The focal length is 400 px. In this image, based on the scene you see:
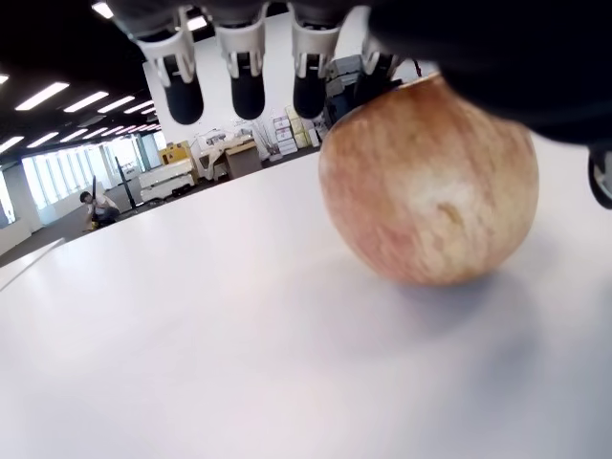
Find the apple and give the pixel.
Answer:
(430, 183)

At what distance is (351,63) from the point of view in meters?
4.563

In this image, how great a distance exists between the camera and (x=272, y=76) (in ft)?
16.347
